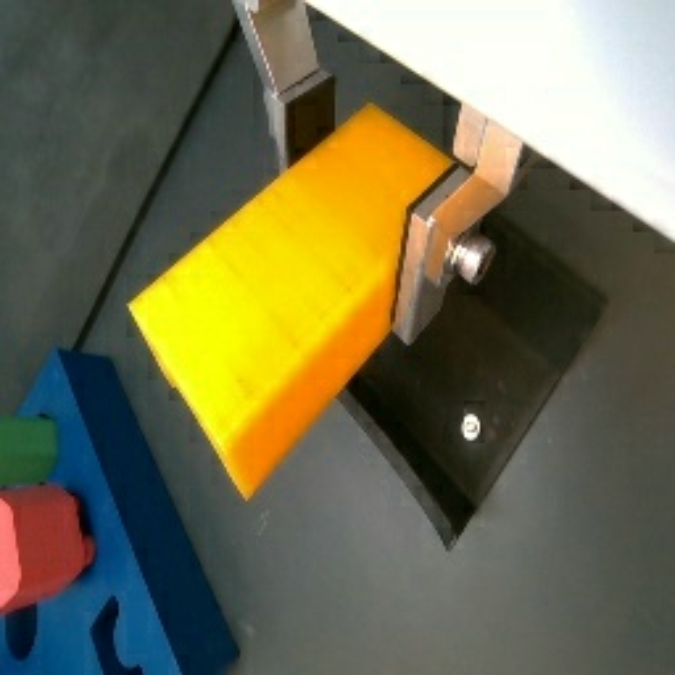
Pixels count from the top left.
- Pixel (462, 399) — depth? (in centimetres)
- 23.6 cm
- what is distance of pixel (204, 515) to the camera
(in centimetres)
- 31.3 cm
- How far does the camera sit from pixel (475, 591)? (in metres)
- 0.228 m
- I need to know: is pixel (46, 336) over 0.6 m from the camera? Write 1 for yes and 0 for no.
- 0
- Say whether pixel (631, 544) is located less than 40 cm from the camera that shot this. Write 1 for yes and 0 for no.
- 1
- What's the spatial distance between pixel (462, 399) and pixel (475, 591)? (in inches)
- 3.2 in
